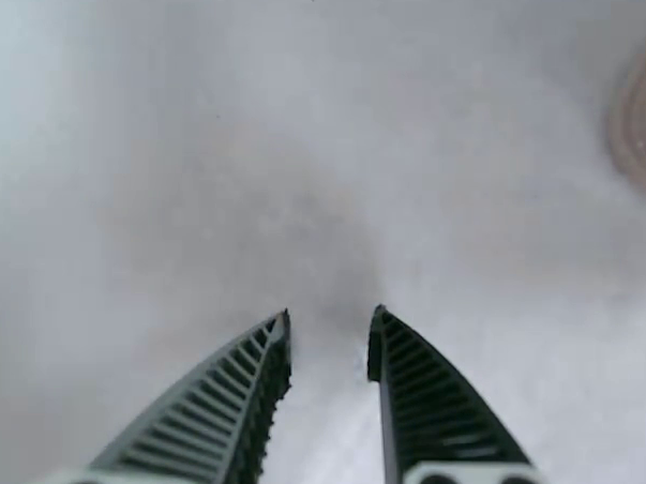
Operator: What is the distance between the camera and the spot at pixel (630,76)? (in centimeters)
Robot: about 12.5 centimeters
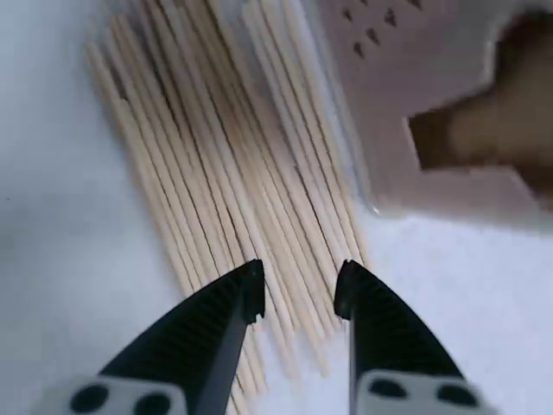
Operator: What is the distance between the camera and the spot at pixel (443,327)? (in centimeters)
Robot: about 23.5 centimeters
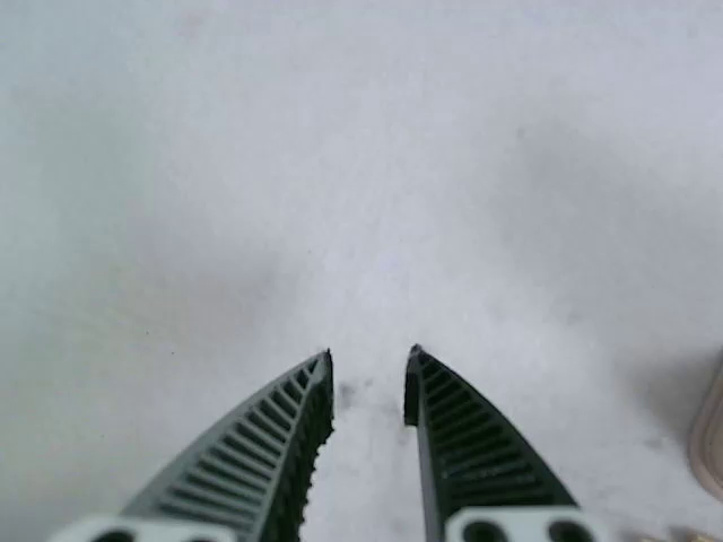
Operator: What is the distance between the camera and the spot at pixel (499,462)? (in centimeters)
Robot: about 9.2 centimeters
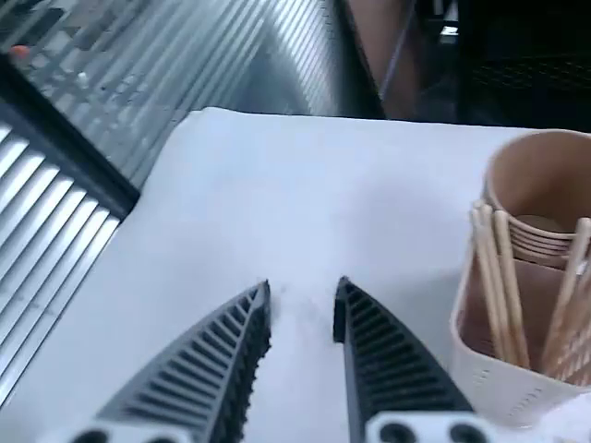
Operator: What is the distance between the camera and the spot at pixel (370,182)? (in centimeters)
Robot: about 50.0 centimeters
